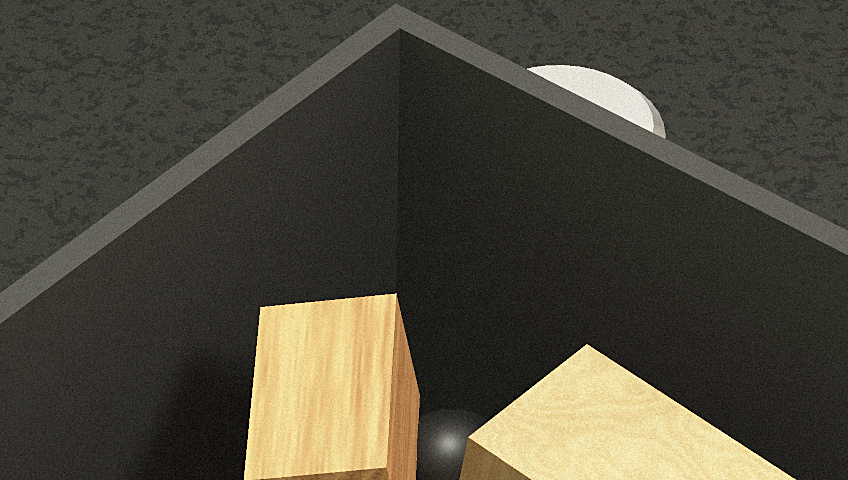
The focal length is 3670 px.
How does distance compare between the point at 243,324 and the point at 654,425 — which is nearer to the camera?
the point at 654,425

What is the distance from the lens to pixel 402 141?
3.781 feet

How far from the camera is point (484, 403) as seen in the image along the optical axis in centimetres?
119.5

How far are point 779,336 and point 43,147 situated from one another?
363 millimetres

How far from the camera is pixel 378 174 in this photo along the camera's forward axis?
1.153 metres

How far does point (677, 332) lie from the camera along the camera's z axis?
43.85 inches

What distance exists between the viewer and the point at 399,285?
1.192m

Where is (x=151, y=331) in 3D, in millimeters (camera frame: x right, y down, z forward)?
(-81, 27, 1085)

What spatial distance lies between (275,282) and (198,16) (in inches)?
11.65

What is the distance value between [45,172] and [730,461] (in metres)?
0.391

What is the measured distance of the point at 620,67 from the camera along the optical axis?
1.387 m

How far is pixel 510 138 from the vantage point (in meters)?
1.118

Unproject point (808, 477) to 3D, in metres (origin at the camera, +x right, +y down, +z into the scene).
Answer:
(0.116, 0.072, 1.109)

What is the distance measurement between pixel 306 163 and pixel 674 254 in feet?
0.379

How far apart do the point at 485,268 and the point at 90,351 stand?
152 millimetres

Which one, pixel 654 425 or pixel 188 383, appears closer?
pixel 654 425

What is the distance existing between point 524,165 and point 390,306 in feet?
0.298

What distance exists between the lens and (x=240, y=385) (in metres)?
1.141

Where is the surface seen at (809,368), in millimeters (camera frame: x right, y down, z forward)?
(114, 38, 1083)

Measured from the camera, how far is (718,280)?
3.574 ft
